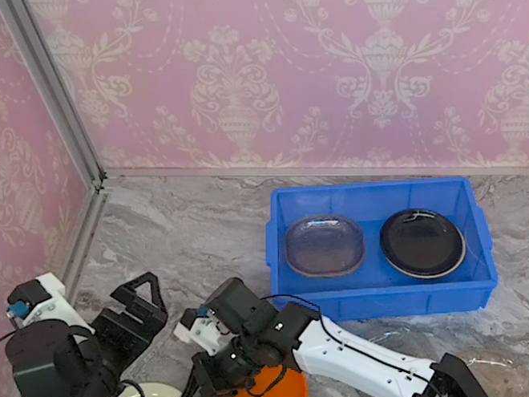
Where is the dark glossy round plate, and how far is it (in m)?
(421, 245), 1.081 m
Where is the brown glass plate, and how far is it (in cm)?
(510, 389), 93.5 cm
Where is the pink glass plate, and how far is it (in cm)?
(327, 245), 109.2 cm
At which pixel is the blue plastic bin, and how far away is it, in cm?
(361, 252), 106.9 cm
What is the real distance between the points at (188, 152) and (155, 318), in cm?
63.6
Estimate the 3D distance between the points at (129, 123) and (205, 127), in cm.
15.1
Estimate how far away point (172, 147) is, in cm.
123.3
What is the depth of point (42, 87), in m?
1.07
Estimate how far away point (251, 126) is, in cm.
118.6
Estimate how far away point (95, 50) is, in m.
1.06
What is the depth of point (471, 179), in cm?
123.3
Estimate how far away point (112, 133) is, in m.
1.21
